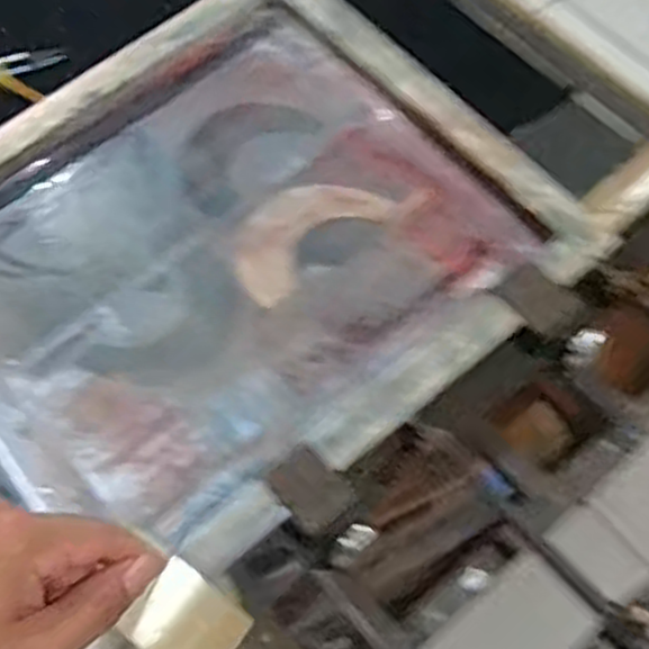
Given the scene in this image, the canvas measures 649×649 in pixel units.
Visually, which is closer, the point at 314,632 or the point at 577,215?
the point at 577,215

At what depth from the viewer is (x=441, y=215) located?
845 millimetres

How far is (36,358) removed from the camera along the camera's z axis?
76.9 cm

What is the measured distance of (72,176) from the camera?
844 millimetres

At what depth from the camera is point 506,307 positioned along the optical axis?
0.791 metres

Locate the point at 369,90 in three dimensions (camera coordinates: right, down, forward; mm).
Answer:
(45, -240, 899)

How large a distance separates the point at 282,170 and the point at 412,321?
0.207 m

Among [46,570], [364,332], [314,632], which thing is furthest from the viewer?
[314,632]

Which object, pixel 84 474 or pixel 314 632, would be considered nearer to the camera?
pixel 84 474

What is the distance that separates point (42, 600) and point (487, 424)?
0.502 metres

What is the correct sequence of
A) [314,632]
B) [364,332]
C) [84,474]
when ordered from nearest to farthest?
[84,474]
[364,332]
[314,632]

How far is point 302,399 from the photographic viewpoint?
0.773 m

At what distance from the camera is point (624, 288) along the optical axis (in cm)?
79.7

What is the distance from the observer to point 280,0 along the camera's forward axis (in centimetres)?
92.1

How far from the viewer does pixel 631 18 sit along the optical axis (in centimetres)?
207.3

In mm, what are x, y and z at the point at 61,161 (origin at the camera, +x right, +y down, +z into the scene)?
(-263, -163, 845)

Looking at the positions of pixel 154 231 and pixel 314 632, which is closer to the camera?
pixel 154 231

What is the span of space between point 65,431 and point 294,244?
275 mm

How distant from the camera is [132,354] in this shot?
0.780m

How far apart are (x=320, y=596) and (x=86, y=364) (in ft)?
2.031

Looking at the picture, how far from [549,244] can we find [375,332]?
177mm

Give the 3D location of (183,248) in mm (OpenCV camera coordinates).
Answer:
(-135, -73, 827)

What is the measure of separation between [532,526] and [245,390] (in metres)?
0.270
